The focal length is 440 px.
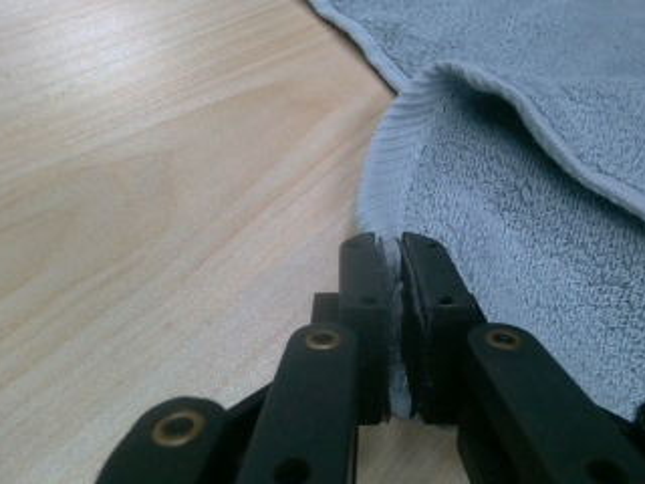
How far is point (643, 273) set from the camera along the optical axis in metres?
0.128

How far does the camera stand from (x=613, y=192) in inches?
5.55

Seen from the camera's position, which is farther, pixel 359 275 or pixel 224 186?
pixel 224 186

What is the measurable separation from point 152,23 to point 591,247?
0.573 feet

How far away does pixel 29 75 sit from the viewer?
146mm

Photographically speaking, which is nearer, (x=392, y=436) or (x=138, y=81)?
(x=392, y=436)

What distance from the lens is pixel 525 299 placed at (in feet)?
0.377

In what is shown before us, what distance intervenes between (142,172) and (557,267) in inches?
5.03

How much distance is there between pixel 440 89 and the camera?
0.521 feet

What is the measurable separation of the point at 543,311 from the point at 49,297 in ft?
0.419

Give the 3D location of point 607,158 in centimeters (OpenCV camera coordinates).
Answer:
(11.0, -3.2, 16.2)

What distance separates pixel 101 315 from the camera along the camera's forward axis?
11.3 centimetres

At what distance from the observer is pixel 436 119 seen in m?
0.158

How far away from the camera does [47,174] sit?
0.130 meters

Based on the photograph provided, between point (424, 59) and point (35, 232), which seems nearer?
point (35, 232)

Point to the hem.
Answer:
(394, 293)

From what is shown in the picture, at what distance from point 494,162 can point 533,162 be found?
16 mm

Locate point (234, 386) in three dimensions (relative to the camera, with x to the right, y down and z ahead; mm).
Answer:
(-21, 35, 109)
